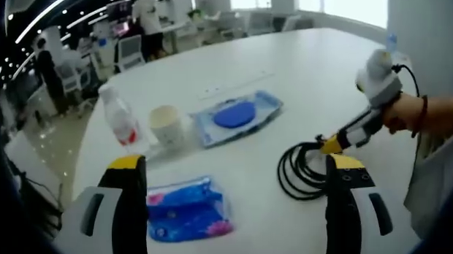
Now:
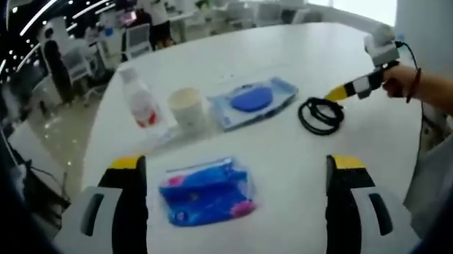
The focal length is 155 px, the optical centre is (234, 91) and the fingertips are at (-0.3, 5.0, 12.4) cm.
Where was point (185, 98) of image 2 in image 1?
[164, 117]
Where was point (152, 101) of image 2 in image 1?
[131, 121]
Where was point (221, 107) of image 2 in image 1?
[203, 124]
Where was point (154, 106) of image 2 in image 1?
[134, 125]
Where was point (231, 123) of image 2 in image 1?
[212, 141]
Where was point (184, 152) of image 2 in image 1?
[165, 169]
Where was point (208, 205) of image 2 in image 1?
[186, 223]
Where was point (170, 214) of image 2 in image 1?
[151, 229]
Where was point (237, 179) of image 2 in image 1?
[214, 199]
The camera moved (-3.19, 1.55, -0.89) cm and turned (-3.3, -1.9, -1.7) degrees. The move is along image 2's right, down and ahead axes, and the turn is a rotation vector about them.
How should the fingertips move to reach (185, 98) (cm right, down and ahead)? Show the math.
Match in image 1: (164, 117)
Lens distortion: too large to triangulate
Estimated depth ≈ 28.8 cm
Right of the camera ≈ -9.4 cm
Down from the camera ≈ 1.4 cm
From the fingertips = (right, down, depth) − fingertips = (-9.4, 1.4, 28.8) − (-0.3, 5.0, 12.4) = (-9.1, -3.6, 16.4) cm
If I closed now, would that point be between the fingertips? no
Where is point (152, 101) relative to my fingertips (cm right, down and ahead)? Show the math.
Match in image 1: (131, 121)
Lens distortion: too large to triangulate
Estimated depth ≈ 24.6 cm
Right of the camera ≈ -14.5 cm
Down from the camera ≈ 1.8 cm
From the fingertips = (right, down, depth) − fingertips = (-14.5, 1.8, 24.6) − (-0.3, 5.0, 12.4) = (-14.2, -3.2, 12.2) cm
If I closed now, would that point be between the fingertips? no
